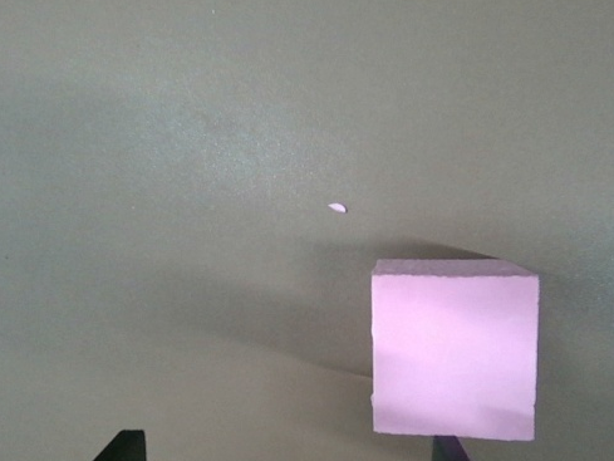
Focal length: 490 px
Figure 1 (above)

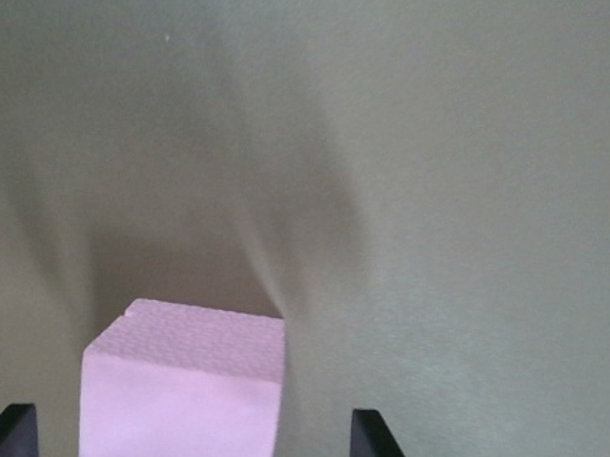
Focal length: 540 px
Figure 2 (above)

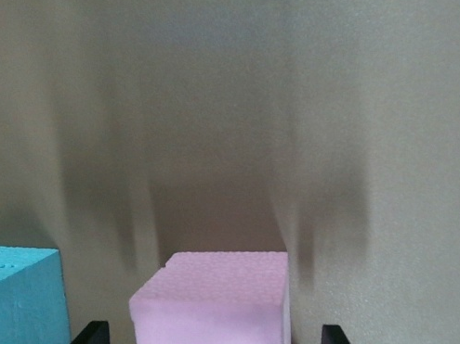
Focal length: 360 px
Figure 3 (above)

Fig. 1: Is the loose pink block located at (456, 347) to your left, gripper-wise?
No.
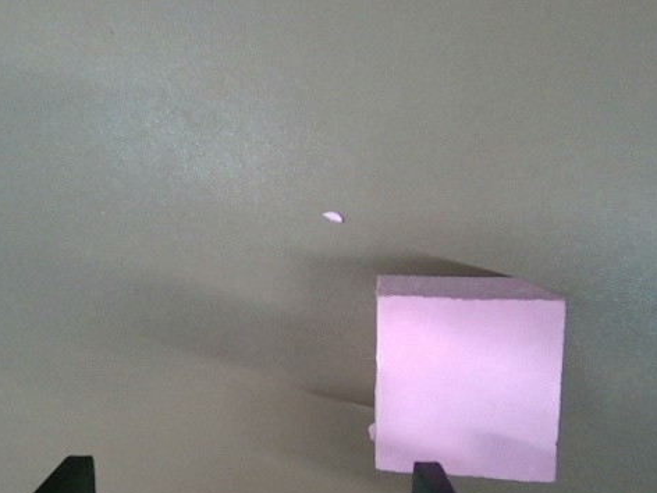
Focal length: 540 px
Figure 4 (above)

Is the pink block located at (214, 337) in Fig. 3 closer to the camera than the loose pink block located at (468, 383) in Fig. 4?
Yes.
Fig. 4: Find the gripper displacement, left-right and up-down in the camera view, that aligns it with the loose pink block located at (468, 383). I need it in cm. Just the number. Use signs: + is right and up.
+7, +3
